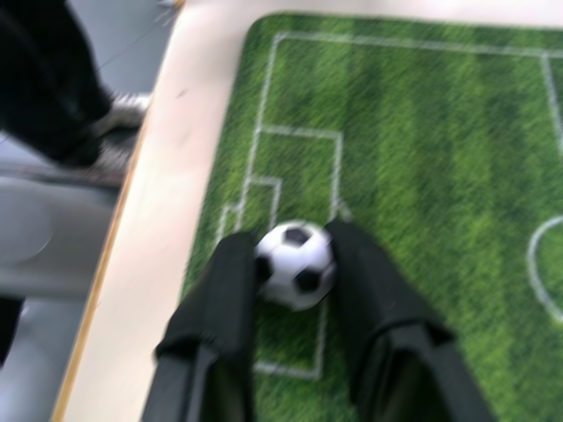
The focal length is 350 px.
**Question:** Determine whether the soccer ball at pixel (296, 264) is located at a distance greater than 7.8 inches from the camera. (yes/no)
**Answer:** No.

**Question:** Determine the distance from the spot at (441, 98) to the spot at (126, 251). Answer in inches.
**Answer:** About 5 inches.

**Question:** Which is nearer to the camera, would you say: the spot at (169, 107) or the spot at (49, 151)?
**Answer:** The spot at (169, 107).

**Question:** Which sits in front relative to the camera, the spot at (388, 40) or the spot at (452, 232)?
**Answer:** The spot at (452, 232).

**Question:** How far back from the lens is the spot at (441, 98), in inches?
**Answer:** About 5 inches.

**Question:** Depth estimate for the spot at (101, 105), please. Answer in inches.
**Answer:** About 31 inches.

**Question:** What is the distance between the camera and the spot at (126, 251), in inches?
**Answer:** About 4 inches.

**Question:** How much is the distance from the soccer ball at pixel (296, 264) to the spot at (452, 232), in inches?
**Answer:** About 2 inches.

